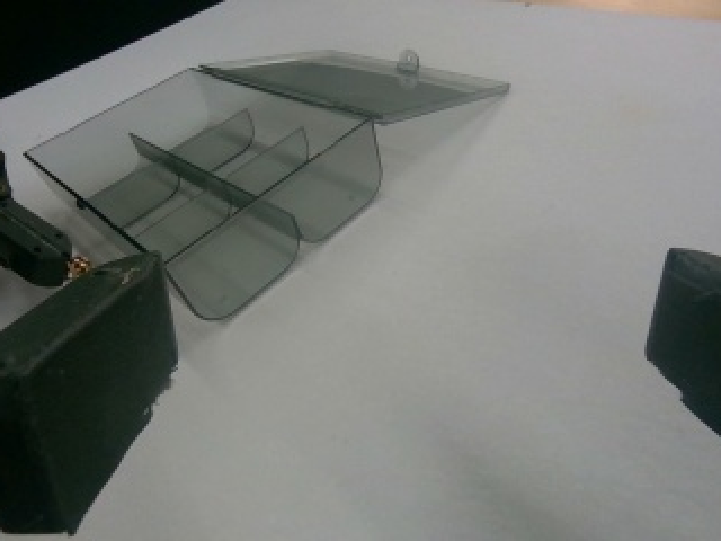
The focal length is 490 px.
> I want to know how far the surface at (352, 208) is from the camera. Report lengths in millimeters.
257 mm
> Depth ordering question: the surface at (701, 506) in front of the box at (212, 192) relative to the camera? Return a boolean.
true
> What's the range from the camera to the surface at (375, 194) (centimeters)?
26.6 cm
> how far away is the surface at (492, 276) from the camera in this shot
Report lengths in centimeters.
20.9 cm
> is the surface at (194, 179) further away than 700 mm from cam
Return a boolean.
false
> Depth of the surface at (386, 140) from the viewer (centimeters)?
30.8 cm
